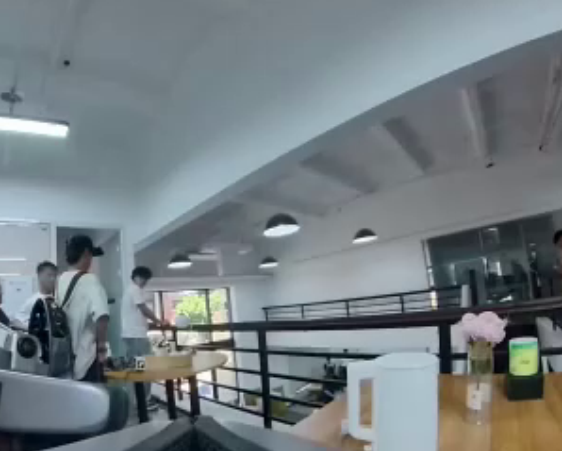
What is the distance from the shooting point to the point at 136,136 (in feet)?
11.879

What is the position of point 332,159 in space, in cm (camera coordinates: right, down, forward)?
(94.2, -118.1, 534.7)

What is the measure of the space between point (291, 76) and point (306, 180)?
12.413 feet

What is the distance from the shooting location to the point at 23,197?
246.0 cm

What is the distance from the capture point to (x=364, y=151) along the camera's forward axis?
17.472 ft

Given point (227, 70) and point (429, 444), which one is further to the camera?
point (227, 70)

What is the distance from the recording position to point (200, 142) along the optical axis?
277.7cm

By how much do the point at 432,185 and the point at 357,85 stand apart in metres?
5.421

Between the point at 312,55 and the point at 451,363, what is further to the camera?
the point at 312,55

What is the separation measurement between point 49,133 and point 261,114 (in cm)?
185.9

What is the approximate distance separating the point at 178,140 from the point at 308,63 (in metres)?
1.685

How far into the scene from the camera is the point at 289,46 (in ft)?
7.160

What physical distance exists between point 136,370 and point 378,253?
6379 millimetres

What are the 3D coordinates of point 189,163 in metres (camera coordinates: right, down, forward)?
(-0.917, -0.671, 2.875)

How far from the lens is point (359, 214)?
24.166ft

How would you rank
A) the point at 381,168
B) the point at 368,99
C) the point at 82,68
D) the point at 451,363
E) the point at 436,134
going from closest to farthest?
1. the point at 451,363
2. the point at 368,99
3. the point at 82,68
4. the point at 436,134
5. the point at 381,168

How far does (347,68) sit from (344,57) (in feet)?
0.340

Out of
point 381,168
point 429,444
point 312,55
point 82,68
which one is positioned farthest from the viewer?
point 381,168

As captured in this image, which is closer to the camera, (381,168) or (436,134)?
(436,134)

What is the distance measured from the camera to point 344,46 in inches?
74.27

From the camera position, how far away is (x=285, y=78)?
85.51 inches

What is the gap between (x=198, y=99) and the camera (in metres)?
2.841

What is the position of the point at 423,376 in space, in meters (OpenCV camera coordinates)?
(0.297, 0.279, 0.519)
